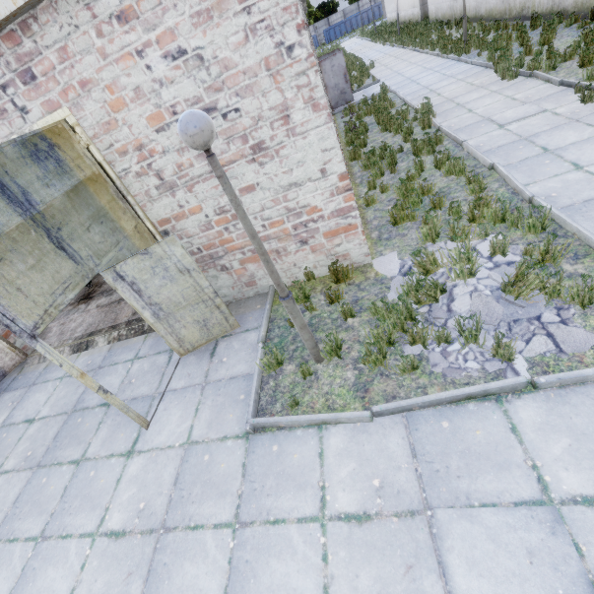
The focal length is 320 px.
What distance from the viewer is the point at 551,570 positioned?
94.3 inches

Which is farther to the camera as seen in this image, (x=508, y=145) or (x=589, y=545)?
(x=508, y=145)

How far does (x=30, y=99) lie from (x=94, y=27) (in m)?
1.45

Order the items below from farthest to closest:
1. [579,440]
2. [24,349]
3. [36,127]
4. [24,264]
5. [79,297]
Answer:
1. [79,297]
2. [24,349]
3. [36,127]
4. [24,264]
5. [579,440]

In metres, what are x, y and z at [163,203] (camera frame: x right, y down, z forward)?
(-2.27, -1.59, 5.29)

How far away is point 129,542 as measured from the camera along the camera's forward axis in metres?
3.75

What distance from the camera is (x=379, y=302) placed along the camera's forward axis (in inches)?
201

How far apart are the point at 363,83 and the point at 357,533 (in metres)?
21.9

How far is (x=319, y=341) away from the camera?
497 cm

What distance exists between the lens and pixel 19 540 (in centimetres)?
433

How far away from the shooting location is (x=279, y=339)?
5337 millimetres

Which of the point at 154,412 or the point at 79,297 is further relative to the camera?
the point at 79,297

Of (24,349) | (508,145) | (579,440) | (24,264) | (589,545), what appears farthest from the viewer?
(24,349)

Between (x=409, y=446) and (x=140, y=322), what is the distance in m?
6.29

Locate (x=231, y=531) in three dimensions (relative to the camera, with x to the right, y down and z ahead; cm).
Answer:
(-70, 253, 343)

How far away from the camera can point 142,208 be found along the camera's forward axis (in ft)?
17.6

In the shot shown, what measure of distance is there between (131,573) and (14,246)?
390cm

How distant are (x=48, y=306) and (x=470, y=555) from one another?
5.00m

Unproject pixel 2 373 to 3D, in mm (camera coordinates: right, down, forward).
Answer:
(-7319, 1907, 7750)

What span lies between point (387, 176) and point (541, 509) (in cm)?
754

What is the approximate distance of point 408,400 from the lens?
3.62 meters

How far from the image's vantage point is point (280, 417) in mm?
4066

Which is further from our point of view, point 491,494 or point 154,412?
point 154,412
